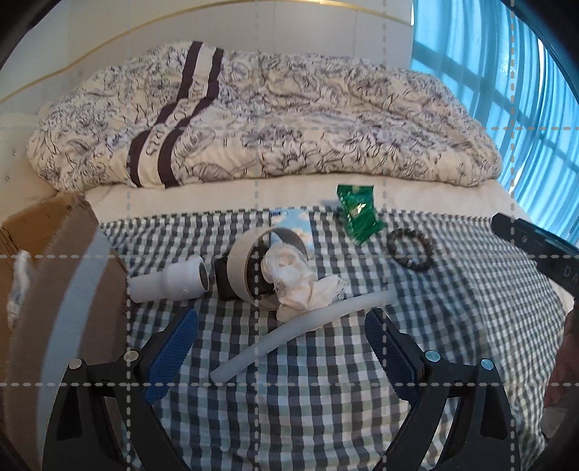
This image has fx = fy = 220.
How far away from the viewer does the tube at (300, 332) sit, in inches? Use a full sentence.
The tube at (300, 332) has a depth from the camera of 7.5 inches.
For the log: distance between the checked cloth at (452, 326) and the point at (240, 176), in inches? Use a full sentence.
The real-world distance between the checked cloth at (452, 326) and the point at (240, 176) is approximately 16.2 inches.
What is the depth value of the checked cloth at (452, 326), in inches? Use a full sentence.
The checked cloth at (452, 326) appears at a camera distance of 7.6 inches.
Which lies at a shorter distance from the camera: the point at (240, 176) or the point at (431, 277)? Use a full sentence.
The nearer to the camera, of the point at (240, 176) and the point at (431, 277), is the point at (431, 277).
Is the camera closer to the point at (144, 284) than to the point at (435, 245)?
Yes.
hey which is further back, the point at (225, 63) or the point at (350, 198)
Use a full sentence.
Of the point at (225, 63) and the point at (350, 198), the more remote from the camera is the point at (225, 63).
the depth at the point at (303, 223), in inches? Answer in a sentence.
The distance between the camera and the point at (303, 223) comes out to 11.2 inches.
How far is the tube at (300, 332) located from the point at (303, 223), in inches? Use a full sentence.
Between the tube at (300, 332) and the point at (303, 223), the distance is 5.6 inches.
